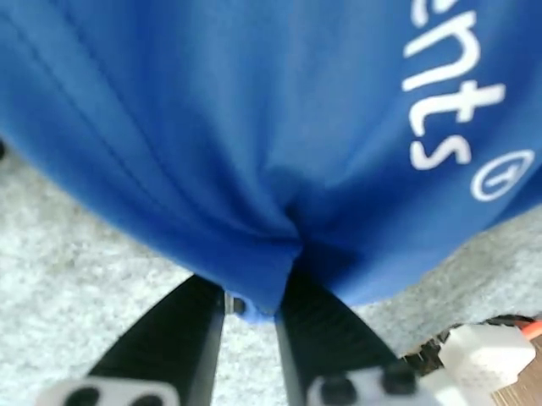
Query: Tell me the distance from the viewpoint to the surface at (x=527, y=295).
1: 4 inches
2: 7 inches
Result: 2
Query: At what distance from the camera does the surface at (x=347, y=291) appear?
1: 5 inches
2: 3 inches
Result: 1
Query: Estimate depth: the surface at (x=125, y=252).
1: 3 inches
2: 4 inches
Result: 2
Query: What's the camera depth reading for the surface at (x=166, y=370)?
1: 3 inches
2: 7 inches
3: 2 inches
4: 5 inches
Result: 1
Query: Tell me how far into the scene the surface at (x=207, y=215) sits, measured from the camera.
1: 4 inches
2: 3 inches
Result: 1
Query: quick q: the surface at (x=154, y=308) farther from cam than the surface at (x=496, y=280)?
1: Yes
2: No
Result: 2
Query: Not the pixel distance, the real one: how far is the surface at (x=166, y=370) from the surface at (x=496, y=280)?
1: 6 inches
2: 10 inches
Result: 1
